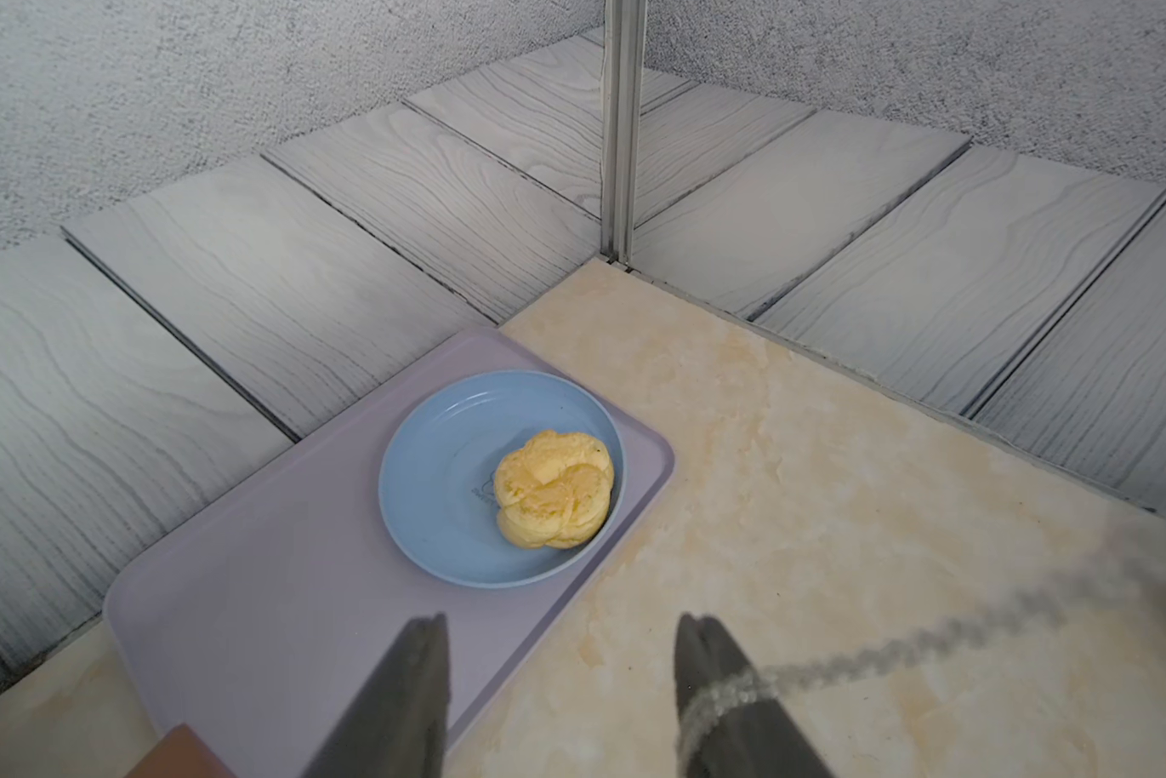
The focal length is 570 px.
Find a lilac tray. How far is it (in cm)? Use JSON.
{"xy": [239, 606], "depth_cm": 39.6}
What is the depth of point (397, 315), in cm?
57.8
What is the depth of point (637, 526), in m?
0.437
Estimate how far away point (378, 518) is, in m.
0.444
